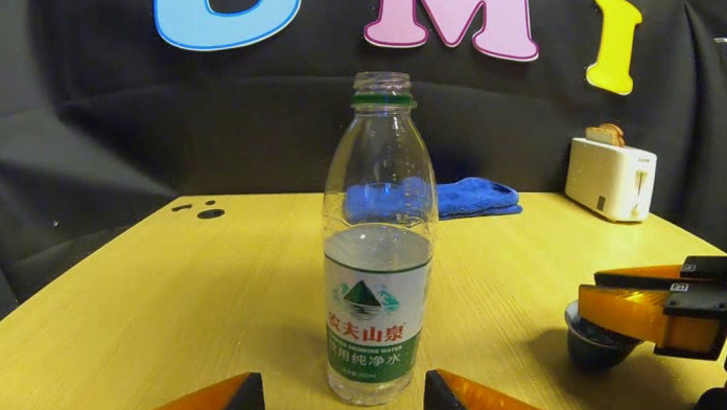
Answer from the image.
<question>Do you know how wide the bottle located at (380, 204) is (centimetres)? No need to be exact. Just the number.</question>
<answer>5</answer>
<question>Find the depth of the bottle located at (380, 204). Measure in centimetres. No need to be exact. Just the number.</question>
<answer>15</answer>
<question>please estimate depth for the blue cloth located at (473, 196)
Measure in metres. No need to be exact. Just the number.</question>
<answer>0.56</answer>
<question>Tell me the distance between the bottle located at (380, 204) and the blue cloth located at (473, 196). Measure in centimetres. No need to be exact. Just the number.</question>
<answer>47</answer>
